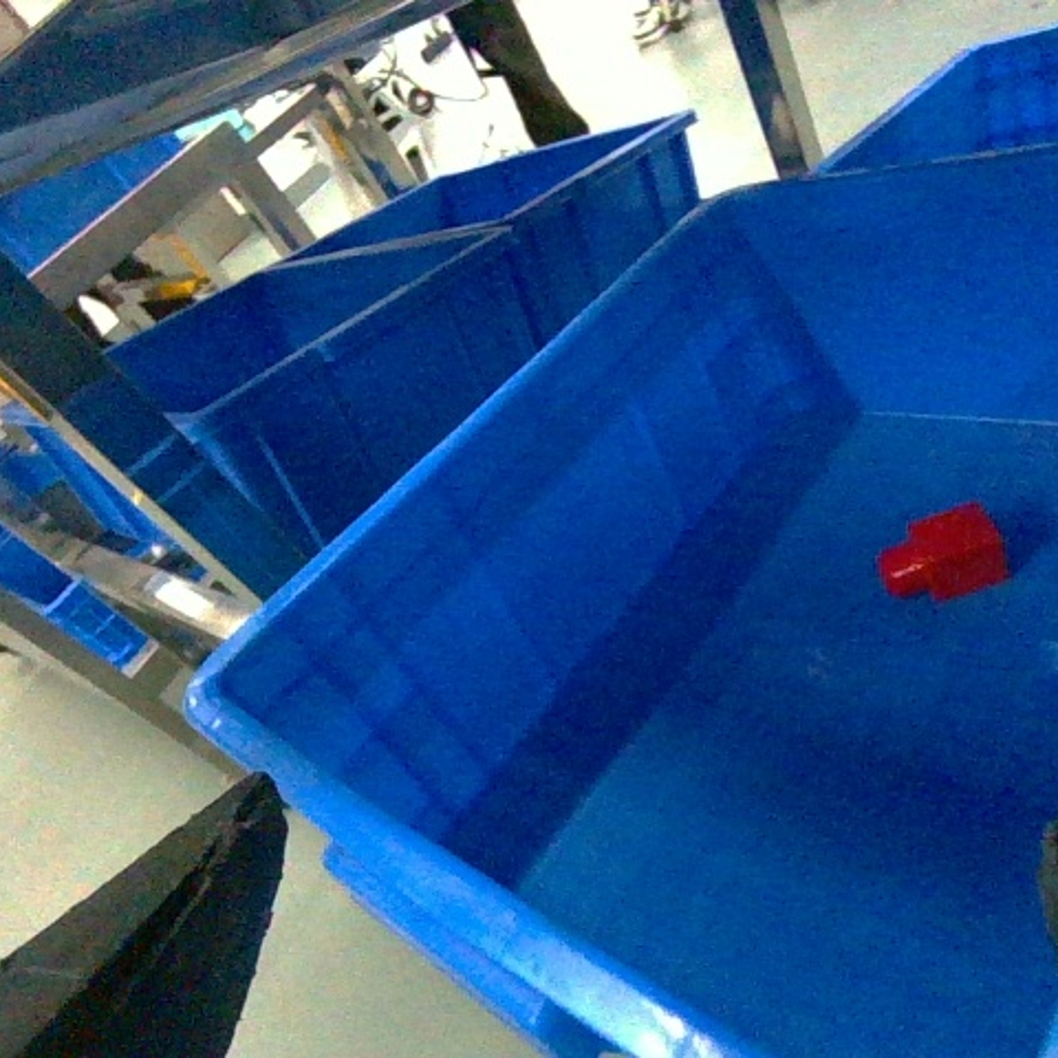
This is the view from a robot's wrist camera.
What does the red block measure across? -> 61 mm.
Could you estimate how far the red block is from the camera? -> 431 mm.
